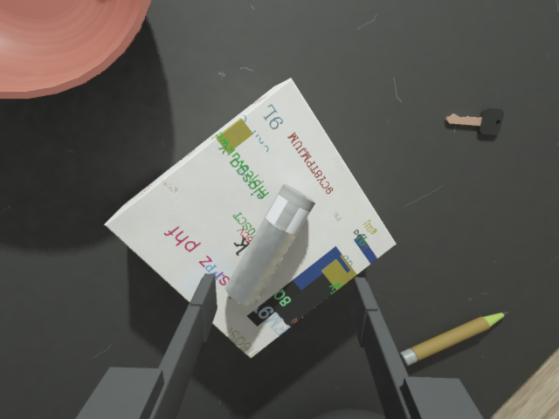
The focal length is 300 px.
Operator: Fingertips to the marker: how far? Answer in a sentence.
Robot: The separation between the fingertips and the marker measures 9.2in.
Operator: Find the depth of the box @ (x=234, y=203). Answer in a sentence.
Robot: From the lens, the box is about 6.8in away.
Operator: If the end effector should aim straight at the key, what in-plane move is needed? Answer in a sentence.
Robot: Getting the TCP in line with the key takes 6.2in to the right and 2.8in up.
